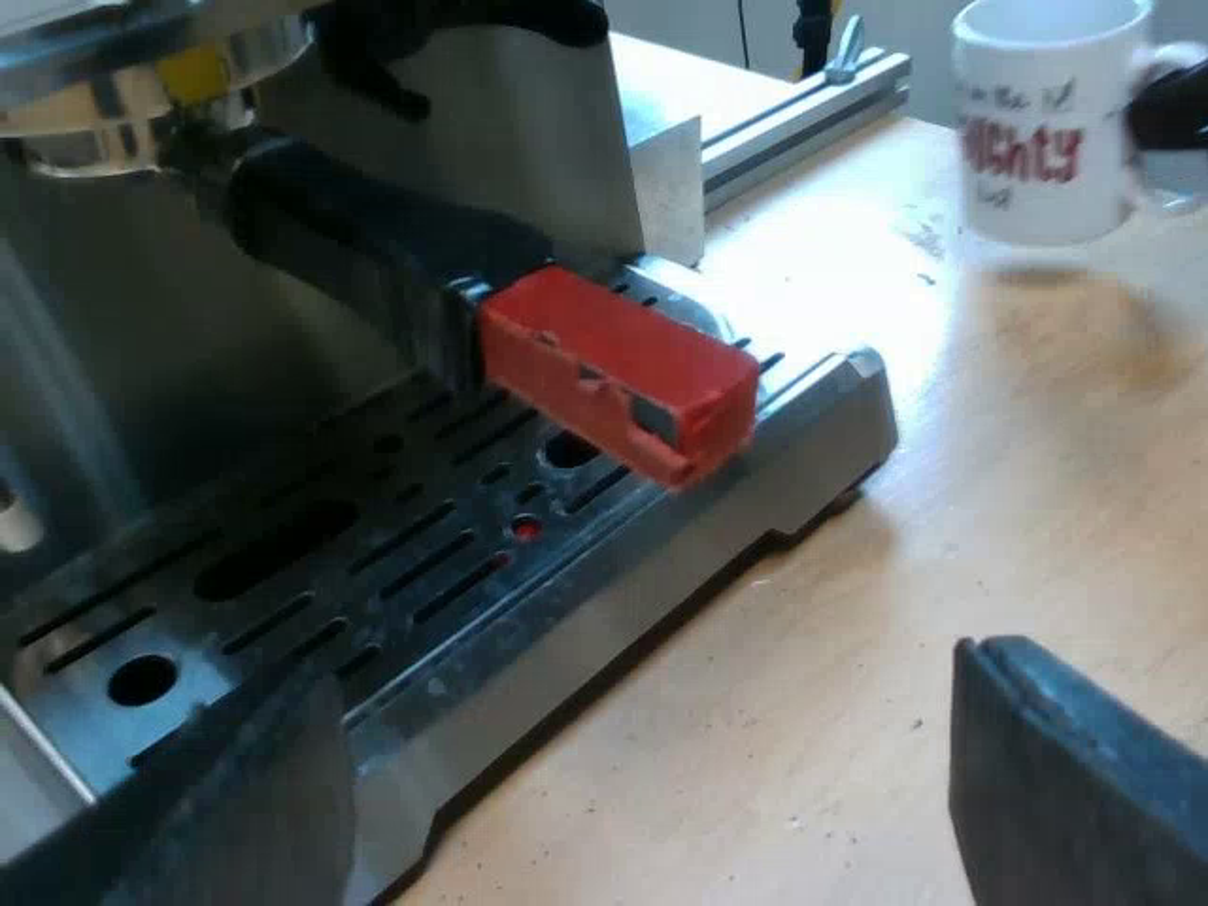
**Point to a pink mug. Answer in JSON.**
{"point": null}

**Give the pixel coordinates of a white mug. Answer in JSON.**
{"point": [1048, 123]}

